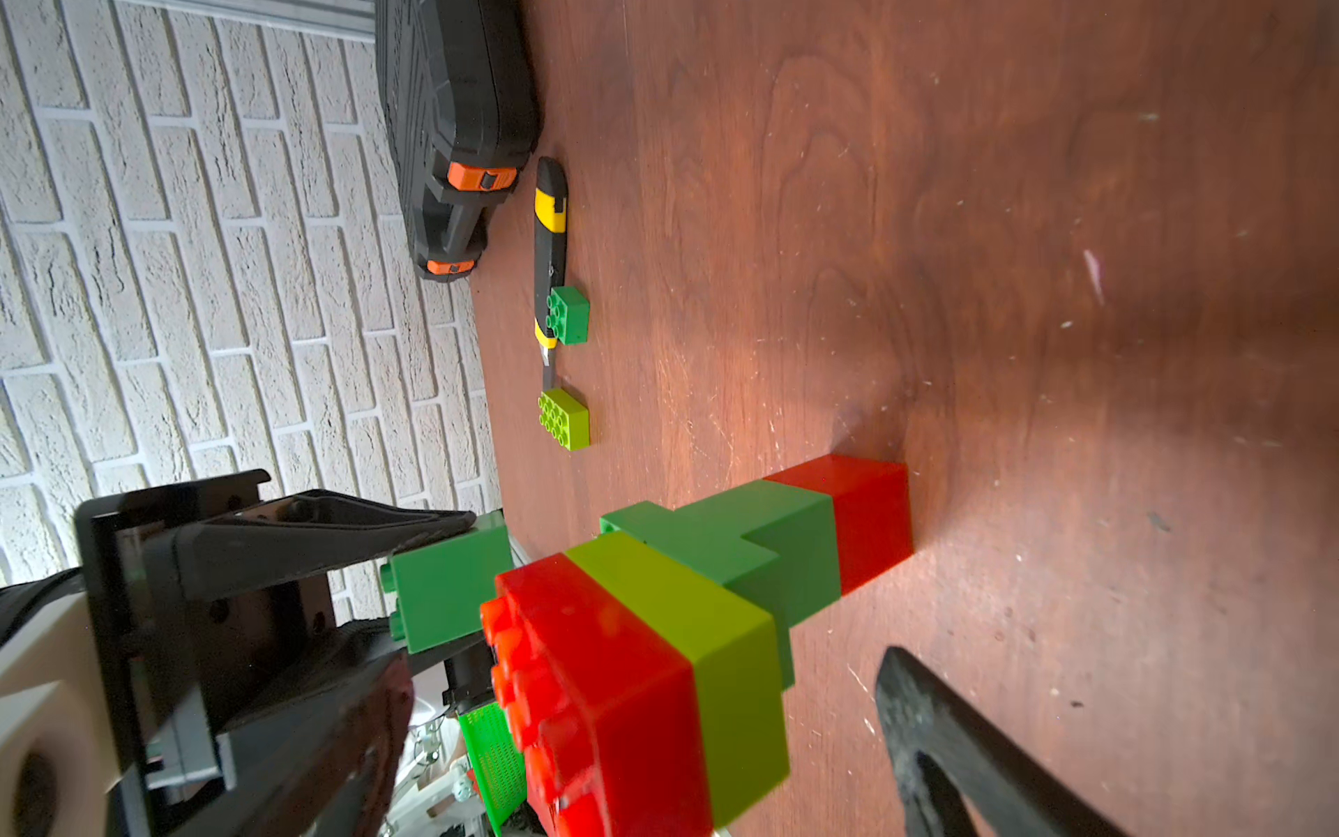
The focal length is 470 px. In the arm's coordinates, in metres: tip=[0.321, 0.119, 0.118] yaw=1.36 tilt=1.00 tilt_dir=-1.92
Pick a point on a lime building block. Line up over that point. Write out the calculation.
Lime building block: at (696, 602)
Spot straight below the gripper: (779, 604)
Gap right in the image ≈ -0.004 m
Gap up in the image ≈ 0.008 m
Image right, in the arm's axes = (cos(yaw), sin(yaw)) = (cos(1.36), sin(1.36)) = (0.209, 0.978)
Image up, in the arm's axes = (-sin(yaw), cos(yaw)) = (-0.978, 0.209)
Move = gap right * image right + gap up * image up = -0.004 * (0.209, 0.978) + 0.008 * (-0.978, 0.209) = (-0.009, -0.002) m
Target = tip + move = (0.321, 0.119) + (-0.009, -0.002) = (0.312, 0.117) m
Distance to move = sqrt((-0.009)^2 + (-0.002)^2) = 0.009 m
Lined up to begin with (within 0.02 m)? 0.009 < 0.02, so yes
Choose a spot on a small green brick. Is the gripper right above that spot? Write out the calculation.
Small green brick: at (570, 314)
Spot straight below the gripper: (779, 604)
Gap right in the image ≈ -0.260 m
Gap up in the image ≈ 0.025 m
Image right, in the arm's axes = (cos(yaw), sin(yaw)) = (cos(1.36), sin(1.36)) = (0.209, 0.978)
Image up, in the arm's axes = (-sin(yaw), cos(yaw)) = (-0.978, 0.209)
Move = gap right * image right + gap up * image up = -0.260 * (0.209, 0.978) + 0.025 * (-0.978, 0.209) = (-0.079, -0.249) m
Target = tip + move = (0.321, 0.119) + (-0.079, -0.249) = (0.242, -0.130) m
Distance to move = sqrt((-0.079)^2 + (-0.249)^2) = 0.261 m
Lined up (within 0.02 m)? 0.261 >= 0.02, so no
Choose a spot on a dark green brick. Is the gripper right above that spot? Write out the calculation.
Dark green brick: at (452, 579)
Spot straight below the gripper: (779, 604)
Gap right in the image ≈ -0.076 m
Gap up in the image ≈ -0.018 m (measured in the arm's xy plane; from this camera angle, the point appears above the landing spot)
Image right, in the arm's axes = (cos(yaw), sin(yaw)) = (cos(1.36), sin(1.36)) = (0.209, 0.978)
Image up, in the arm's axes = (-sin(yaw), cos(yaw)) = (-0.978, 0.209)
Move = gap right * image right + gap up * image up = -0.076 * (0.209, 0.978) + (-0.018) * (-0.978, 0.209) = (0.002, -0.078) m
Target = tip + move = (0.321, 0.119) + (0.002, -0.078) = (0.323, 0.041) m
Distance to move = sqrt(0.002^2 + (-0.078)^2) = 0.078 m
Lined up (within 0.02 m)? 0.078 >= 0.02, so no
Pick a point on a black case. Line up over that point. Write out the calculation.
Black case: at (457, 123)
Spot straight below the gripper: (779, 604)
Gap right in the image ≈ -0.332 m
Gap up in the image ≈ 0.146 m
Image right, in the arm's axes = (cos(yaw), sin(yaw)) = (cos(1.36), sin(1.36)) = (0.209, 0.978)
Image up, in the arm's axes = (-sin(yaw), cos(yaw)) = (-0.978, 0.209)
Move = gap right * image right + gap up * image up = -0.332 * (0.209, 0.978) + 0.146 * (-0.978, 0.209) = (-0.212, -0.294) m
Target = tip + move = (0.321, 0.119) + (-0.212, -0.294) = (0.109, -0.175) m
Distance to move = sqrt((-0.212)^2 + (-0.294)^2) = 0.362 m
Lined up to begin with (within 0.02 m)? 0.362 >= 0.02, so no
